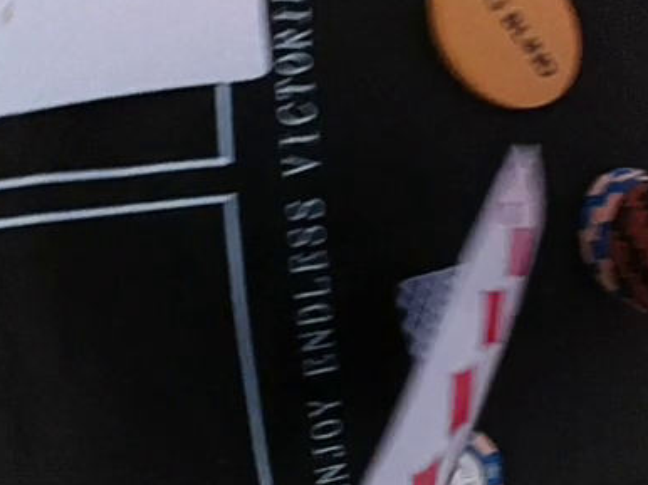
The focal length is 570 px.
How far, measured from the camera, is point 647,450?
161 millimetres

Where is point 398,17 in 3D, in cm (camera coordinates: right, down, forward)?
(1.7, -5.6, 13.3)

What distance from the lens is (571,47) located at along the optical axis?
14.9 cm

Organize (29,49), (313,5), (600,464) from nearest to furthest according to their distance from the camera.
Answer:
(29,49) < (313,5) < (600,464)

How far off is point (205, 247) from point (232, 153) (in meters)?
0.021

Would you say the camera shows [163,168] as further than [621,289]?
No

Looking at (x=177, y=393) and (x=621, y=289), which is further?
(x=621, y=289)

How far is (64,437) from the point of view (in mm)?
108

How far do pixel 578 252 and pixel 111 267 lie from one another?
0.121 meters

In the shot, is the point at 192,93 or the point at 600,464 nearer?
the point at 192,93

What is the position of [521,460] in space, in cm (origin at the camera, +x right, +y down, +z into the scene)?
(5.4, 6.0, 14.4)

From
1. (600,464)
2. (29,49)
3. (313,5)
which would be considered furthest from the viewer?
(600,464)

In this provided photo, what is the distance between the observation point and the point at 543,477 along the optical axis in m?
0.147

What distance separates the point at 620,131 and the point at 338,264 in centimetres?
9.9

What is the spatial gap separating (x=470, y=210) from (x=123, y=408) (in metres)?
0.094

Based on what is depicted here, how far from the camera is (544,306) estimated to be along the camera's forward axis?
14.7cm

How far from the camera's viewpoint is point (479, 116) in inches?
5.52

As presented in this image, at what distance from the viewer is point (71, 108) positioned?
0.109 meters

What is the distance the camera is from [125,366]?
113mm

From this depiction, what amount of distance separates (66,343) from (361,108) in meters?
0.083

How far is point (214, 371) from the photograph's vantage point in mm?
119

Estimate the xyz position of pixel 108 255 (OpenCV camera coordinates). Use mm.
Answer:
(-44, 2, 112)

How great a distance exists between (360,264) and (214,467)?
56 millimetres
